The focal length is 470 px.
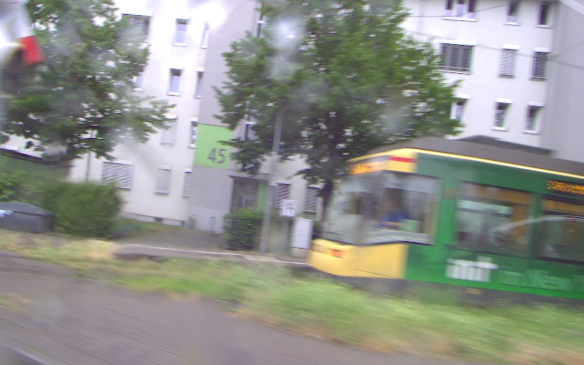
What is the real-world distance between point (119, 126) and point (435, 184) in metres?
11.5

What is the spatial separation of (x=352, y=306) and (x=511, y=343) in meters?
2.06

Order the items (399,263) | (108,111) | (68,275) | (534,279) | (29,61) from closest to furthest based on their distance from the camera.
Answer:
(29,61), (68,275), (399,263), (534,279), (108,111)

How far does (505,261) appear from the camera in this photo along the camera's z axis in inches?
370

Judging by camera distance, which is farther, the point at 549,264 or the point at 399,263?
the point at 549,264

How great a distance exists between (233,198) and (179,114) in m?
5.65

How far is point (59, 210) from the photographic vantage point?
13352 mm

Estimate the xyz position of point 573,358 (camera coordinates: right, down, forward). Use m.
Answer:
(3.42, 2.08, 6.00)

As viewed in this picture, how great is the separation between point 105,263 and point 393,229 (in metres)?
5.82

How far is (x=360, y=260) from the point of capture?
8.94 meters

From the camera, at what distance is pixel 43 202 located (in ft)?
43.8

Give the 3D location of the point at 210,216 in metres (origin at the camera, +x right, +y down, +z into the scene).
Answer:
(-4.04, 1.64, 22.90)

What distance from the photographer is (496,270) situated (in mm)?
9370

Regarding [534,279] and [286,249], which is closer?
[534,279]

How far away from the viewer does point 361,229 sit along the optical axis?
9.04 meters

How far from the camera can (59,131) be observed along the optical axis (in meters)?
14.9

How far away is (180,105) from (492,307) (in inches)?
792

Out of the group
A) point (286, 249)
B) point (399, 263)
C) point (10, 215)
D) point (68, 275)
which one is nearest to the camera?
point (68, 275)

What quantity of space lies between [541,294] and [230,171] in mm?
13548

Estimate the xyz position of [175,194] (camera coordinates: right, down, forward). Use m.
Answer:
(-6.38, 0.63, 25.13)

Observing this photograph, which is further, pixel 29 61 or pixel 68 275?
pixel 68 275

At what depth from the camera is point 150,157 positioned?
2528 cm

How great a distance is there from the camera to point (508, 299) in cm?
936
